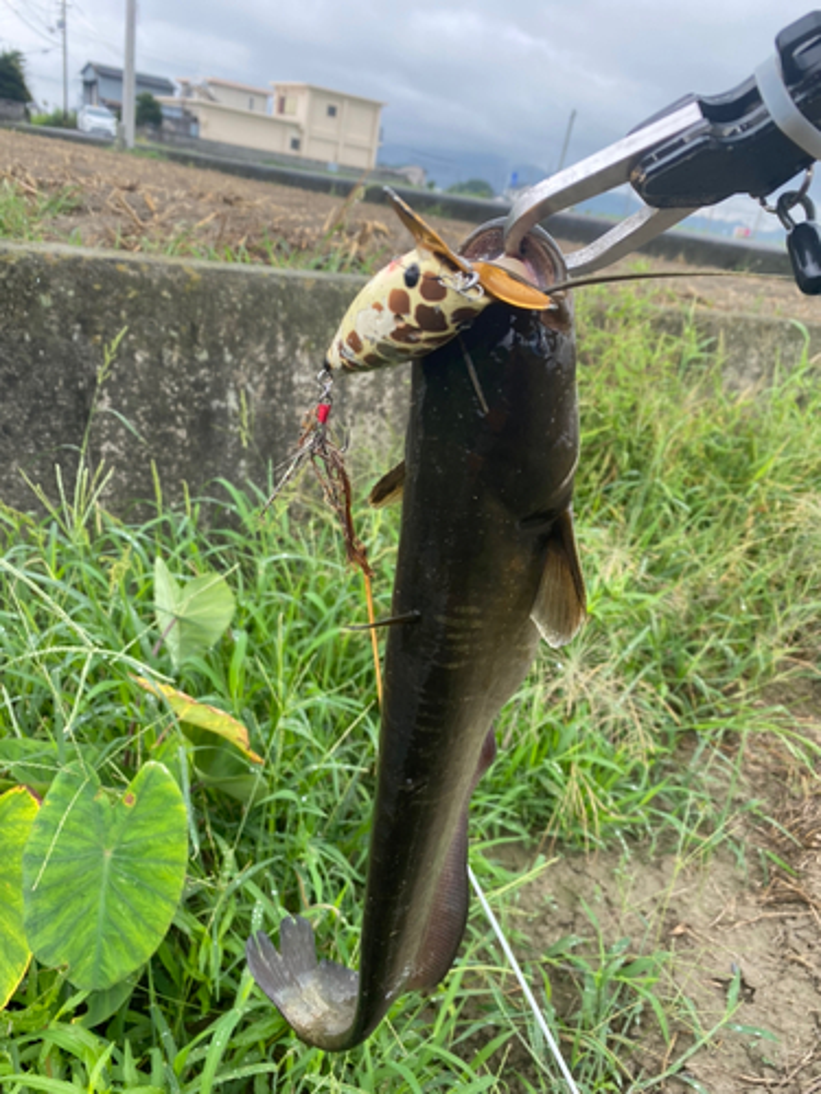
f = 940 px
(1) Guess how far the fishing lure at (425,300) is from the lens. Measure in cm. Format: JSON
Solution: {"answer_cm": 40.9}
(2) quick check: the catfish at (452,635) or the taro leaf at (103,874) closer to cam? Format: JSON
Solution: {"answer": "catfish"}
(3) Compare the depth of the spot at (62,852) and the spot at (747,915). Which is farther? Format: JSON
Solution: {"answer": "spot at (747,915)"}
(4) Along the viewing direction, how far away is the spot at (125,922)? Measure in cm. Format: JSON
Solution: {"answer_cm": 64.4}
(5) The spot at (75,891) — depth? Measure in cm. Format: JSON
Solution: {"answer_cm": 63.7}
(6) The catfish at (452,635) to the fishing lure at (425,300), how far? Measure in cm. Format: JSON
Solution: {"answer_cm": 17.8}
